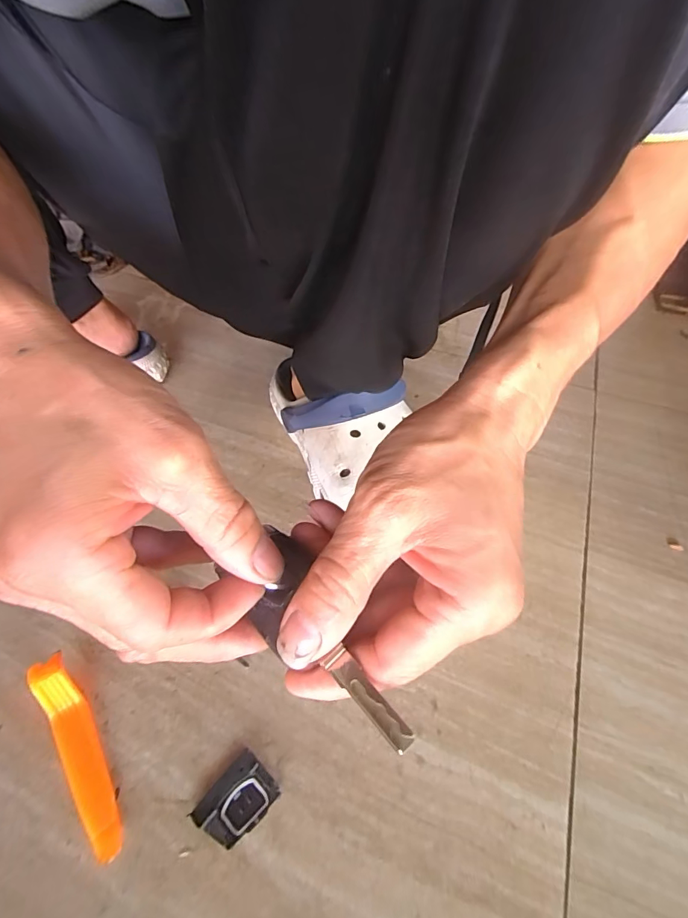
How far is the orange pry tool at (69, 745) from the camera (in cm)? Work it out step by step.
Opposite edges: (45, 661), (119, 853)
True size across the view ~ 11.3 cm
Apparent size = sqrt((119 - 45)**2 + (853 - 661)**2) = 206 px
Focal length ~ 440 px
Depth = focal length * true size / apparent size = 440 * 11.3 / 206 = 24.1 cm
